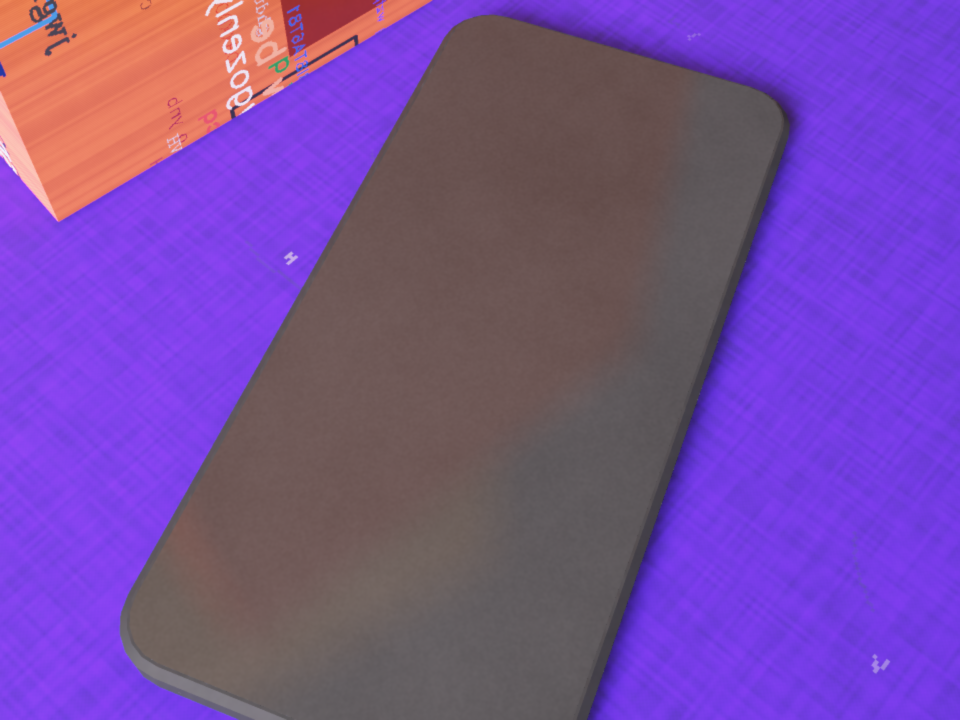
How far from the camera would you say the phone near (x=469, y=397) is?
22.2 centimeters
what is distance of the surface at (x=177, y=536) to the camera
20.7 centimeters
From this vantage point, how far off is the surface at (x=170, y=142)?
25.6 centimeters
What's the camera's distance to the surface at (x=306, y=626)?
19.9 centimeters
